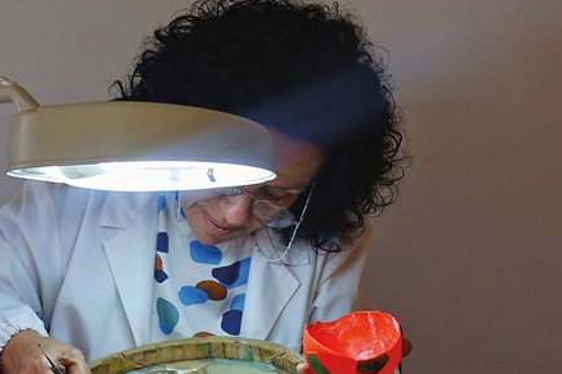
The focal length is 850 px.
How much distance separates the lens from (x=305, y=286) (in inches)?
80.1

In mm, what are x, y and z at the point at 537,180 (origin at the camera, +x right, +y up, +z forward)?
(743, 15, 2530)

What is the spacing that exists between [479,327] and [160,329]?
110 centimetres

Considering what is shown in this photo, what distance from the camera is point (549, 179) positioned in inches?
99.5

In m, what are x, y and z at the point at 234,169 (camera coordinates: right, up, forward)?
(-0.07, 0.02, 1.20)

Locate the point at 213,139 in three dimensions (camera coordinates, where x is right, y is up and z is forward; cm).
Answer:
(-8, 5, 99)

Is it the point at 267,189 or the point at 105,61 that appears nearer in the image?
the point at 267,189

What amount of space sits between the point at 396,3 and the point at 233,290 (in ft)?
3.18

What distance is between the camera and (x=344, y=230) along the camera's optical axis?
201 cm

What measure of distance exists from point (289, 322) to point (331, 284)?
137 mm

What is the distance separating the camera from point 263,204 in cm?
187

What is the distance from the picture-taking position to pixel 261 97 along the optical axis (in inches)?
67.0

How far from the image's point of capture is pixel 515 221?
2.56 metres

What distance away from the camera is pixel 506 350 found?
265 centimetres

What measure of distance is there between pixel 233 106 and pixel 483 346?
1357mm

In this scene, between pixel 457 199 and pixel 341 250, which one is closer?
pixel 341 250

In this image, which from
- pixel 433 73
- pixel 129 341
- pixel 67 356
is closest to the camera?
pixel 67 356

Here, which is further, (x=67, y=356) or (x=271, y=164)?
(x=67, y=356)

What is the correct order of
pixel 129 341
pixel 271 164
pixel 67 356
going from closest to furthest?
pixel 271 164
pixel 67 356
pixel 129 341

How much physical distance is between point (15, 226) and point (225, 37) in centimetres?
70

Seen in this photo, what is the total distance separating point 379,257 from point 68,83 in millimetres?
1072

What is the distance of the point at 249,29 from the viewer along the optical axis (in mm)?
1769

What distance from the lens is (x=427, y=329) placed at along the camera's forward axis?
264 cm
